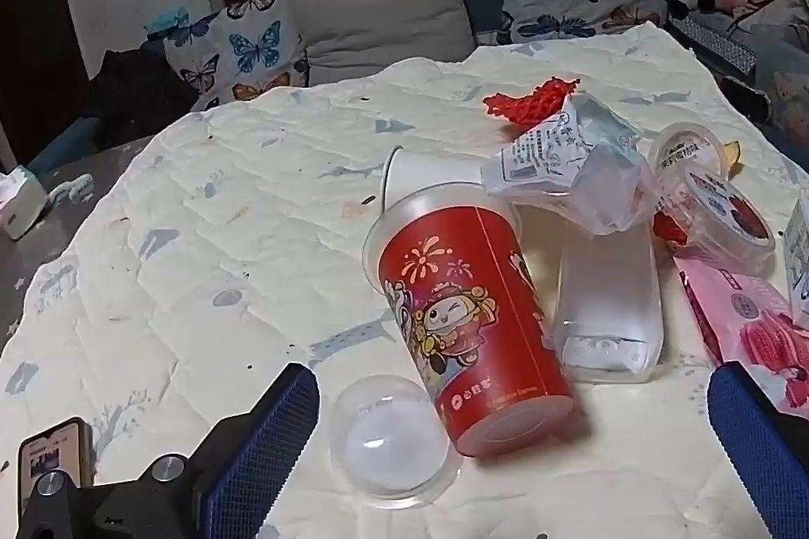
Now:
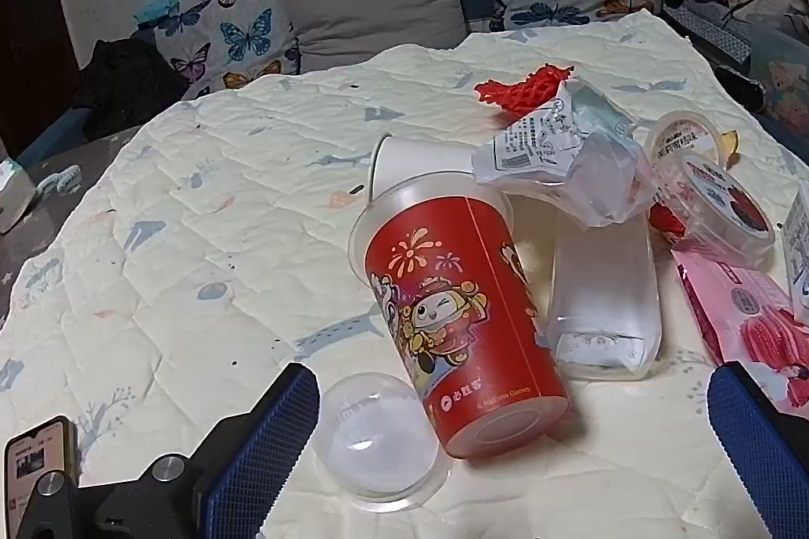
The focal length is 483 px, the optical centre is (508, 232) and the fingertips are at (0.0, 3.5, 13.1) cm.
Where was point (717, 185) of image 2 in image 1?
[719, 194]
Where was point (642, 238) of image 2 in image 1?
[645, 246]
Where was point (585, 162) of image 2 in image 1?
[590, 173]
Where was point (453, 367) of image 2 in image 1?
[463, 368]
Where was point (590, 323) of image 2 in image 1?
[595, 327]
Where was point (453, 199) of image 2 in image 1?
[463, 209]
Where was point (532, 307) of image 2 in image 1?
[539, 312]
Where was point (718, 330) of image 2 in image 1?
[719, 334]
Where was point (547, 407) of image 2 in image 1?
[553, 407]
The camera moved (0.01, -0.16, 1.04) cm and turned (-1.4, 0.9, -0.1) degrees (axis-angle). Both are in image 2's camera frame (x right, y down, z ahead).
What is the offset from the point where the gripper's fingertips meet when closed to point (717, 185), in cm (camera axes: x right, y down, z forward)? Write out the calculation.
Match in image 1: (719, 194)
Lens distortion: small
Corrected for the turn = (719, 194) rotated by (1.4, -0.9, 0.1) degrees = (711, 183)
Shift in x = 711 - 717 = -6 px, too small to triangulate
Estimated depth: about 28.7 cm
Right of the camera: about 13.3 cm
Down from the camera: about -3.0 cm
Offset = (right, down, depth) - fingertips = (13.3, -3.0, 28.7) - (0.0, 3.5, 13.1) = (13.3, -6.5, 15.6) cm
Would the fingertips close on that exact spot? no
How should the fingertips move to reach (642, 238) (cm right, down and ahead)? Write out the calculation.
Match in image 1: (645, 246)
Lens distortion: small
Corrected for the turn = (645, 246) rotated by (1.4, -0.9, 0.1) degrees = (637, 234)
Shift in x = 637 - 642 = -5 px, too small to triangulate
Estimated depth: about 25.5 cm
Right of the camera: about 7.3 cm
Down from the camera: about 0.4 cm
Offset = (right, down, depth) - fingertips = (7.3, 0.4, 25.5) - (0.0, 3.5, 13.1) = (7.3, -3.1, 12.4) cm
Would the fingertips close on that exact spot? no
